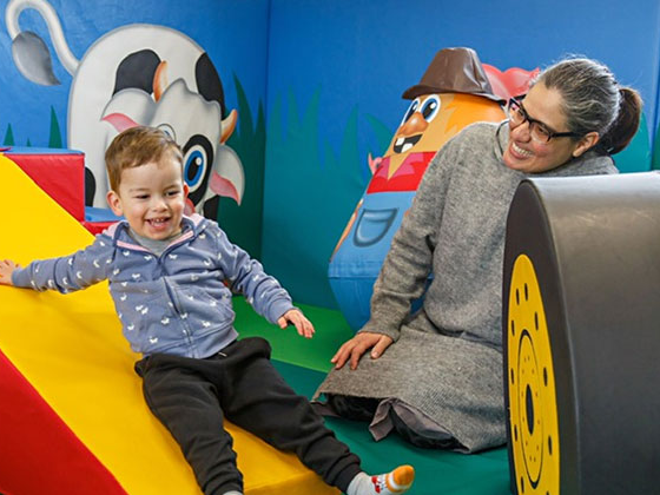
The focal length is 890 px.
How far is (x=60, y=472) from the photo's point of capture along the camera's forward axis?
163 centimetres

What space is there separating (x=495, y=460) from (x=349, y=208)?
75.6 inches

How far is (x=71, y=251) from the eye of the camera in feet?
6.95

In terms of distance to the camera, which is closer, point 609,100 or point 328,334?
point 609,100

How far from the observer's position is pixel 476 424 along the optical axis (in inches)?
86.4

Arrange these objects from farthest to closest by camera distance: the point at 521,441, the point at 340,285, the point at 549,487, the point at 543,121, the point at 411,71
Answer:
the point at 411,71
the point at 340,285
the point at 543,121
the point at 521,441
the point at 549,487

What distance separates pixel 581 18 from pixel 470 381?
158 cm

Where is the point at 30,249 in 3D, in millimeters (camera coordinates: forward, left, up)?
(2074, 702, -4)

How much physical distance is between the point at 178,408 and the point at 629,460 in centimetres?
83

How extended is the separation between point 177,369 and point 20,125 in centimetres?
174

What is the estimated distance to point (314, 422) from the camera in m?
1.76

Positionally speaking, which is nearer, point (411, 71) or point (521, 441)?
point (521, 441)

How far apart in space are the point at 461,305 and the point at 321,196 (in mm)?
1771

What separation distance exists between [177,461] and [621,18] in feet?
7.31

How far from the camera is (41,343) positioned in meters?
1.83

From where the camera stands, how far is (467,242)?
2.30 m

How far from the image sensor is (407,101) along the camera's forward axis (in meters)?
3.70

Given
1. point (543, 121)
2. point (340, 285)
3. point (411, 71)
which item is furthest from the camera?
point (411, 71)

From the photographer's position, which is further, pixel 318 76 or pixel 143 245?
pixel 318 76

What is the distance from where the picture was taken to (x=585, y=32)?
314 centimetres

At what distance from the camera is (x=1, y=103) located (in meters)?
3.08

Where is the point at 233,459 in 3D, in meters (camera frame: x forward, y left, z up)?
(1.61, 0.17, -0.38)

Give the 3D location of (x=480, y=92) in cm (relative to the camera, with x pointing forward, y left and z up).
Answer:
(298, -50, 52)
